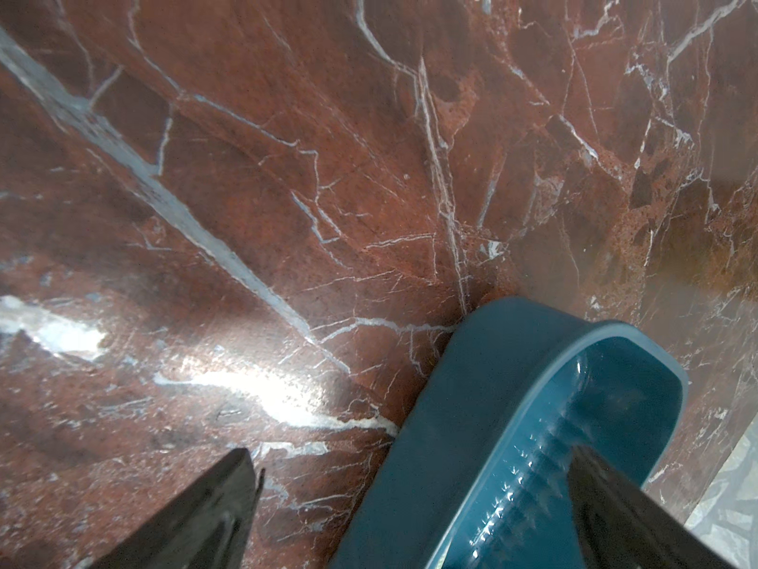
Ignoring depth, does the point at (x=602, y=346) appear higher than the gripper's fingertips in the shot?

yes

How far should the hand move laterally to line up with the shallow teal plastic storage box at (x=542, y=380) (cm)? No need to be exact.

right: 5

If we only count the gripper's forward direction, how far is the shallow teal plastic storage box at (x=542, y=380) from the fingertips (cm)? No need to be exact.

4

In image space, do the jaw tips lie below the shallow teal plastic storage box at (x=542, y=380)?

yes

